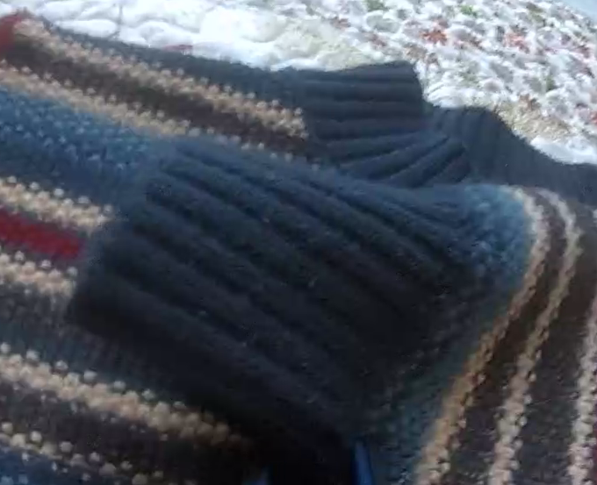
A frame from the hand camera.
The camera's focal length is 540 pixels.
Depth estimate for the collar @ (400, 123), please.
18.9 centimetres
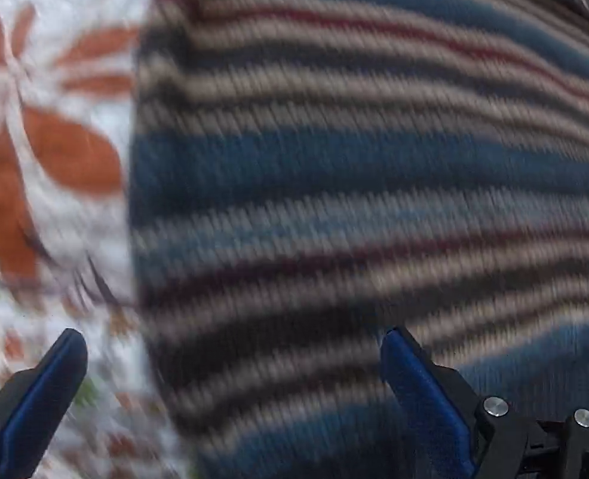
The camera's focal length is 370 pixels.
Depth estimate for the striped knit sweater @ (384, 153), please.
14.8 centimetres
